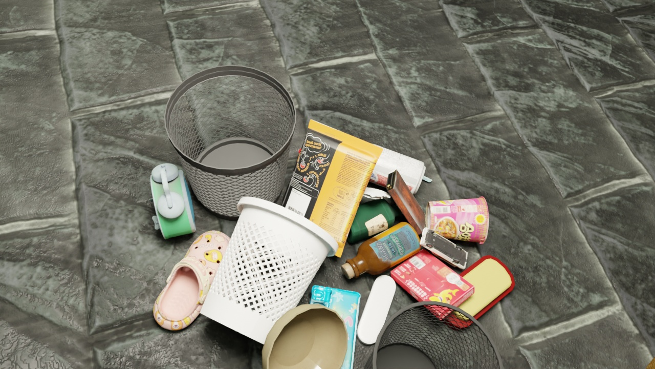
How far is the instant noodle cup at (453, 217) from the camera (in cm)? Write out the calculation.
Edge pixels: (425, 220), (488, 220)
Real span ≈ 12.8 cm
Apparent span = 488 - 425 = 63 px
Focal length ≈ 470 px
Depth = focal length × real span / apparent span = 470 × 12.8 / 63 = 95.5 cm
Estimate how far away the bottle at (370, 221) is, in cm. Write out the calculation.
Edge pixels: (347, 241), (401, 214)
Real span ≈ 12.1 cm
Apparent span = √((401 - 347)² + (241 - 214)²) = 60 px
Depth = focal length × real span / apparent span = 470 × 12.1 / 60 = 94.8 cm
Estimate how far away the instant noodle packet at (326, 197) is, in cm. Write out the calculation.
Edge pixels: (377, 146), (335, 256)
Real span ≈ 22.5 cm
Apparent span = √((377 - 335)² + (256 - 146)²) = 118 px
Depth = focal length × real span / apparent span = 470 × 22.5 / 118 = 89.6 cm
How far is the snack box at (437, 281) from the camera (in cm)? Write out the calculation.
Edge pixels: (404, 261), (460, 305)
Real span ≈ 13.3 cm
Apparent span = √((460 - 404)² + (305 - 261)²) = 71 px
Depth = focal length × real span / apparent span = 470 × 13.3 / 71 = 88.0 cm
